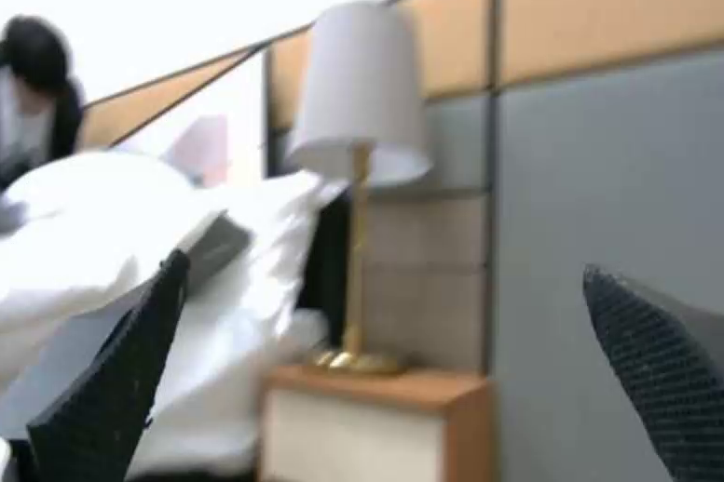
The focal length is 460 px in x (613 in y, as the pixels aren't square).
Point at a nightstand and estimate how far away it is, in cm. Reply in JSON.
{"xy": [378, 463], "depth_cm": 76.6}
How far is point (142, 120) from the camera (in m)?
1.740
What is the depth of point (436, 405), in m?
0.714
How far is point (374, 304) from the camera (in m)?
1.148
